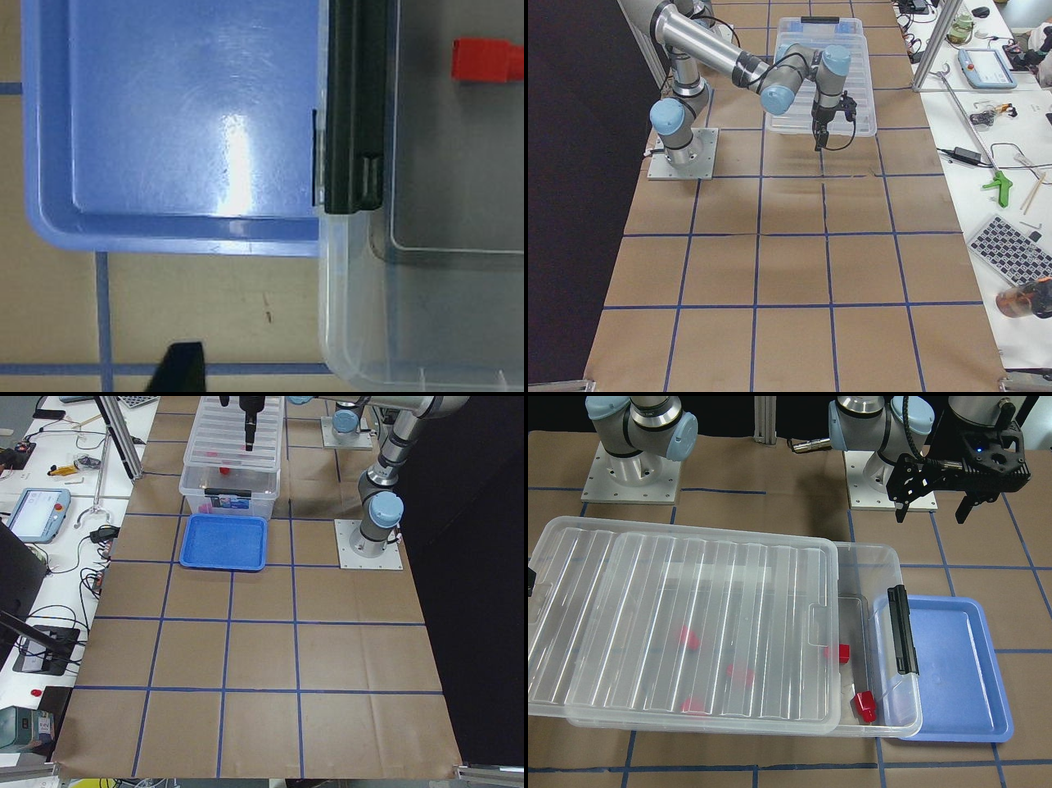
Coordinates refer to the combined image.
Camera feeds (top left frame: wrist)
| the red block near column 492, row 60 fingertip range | 33.3 centimetres. |
